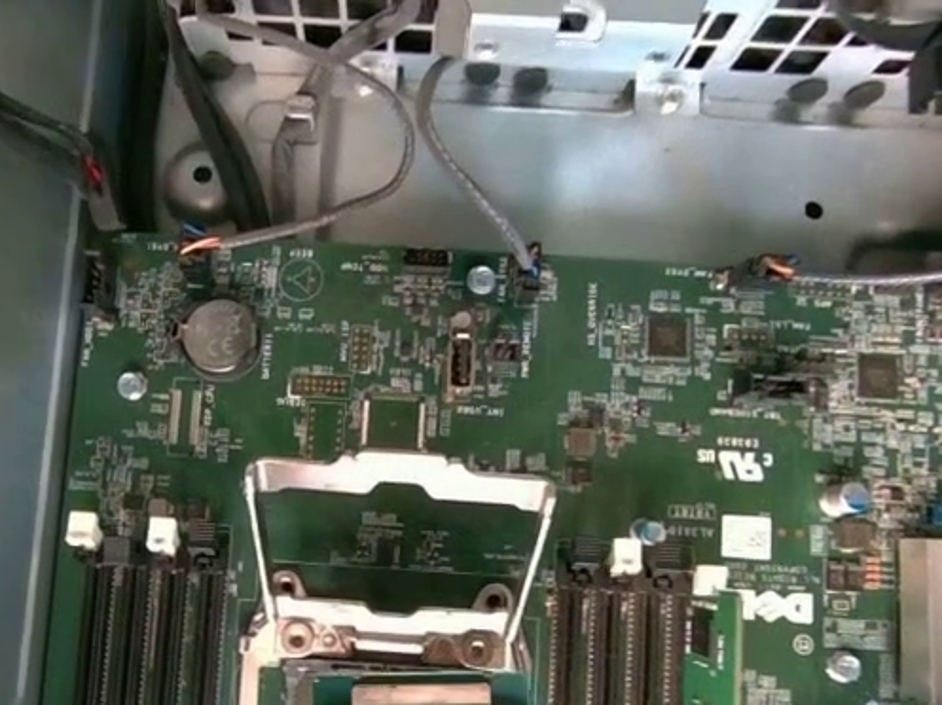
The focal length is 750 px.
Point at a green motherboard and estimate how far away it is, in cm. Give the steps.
Pixel: (770, 434)
Edge pixels: (65, 545), (899, 587)
Size in the image = √((899 - 65)² + (587 - 545)²) = 835 px
True size ≈ 21.8 cm
Depth = focal length · true size / size in the image = 750 · 21.8 / 835 = 19.6 cm
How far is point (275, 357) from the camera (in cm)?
20.7
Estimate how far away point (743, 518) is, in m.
0.20
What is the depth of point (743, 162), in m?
0.23
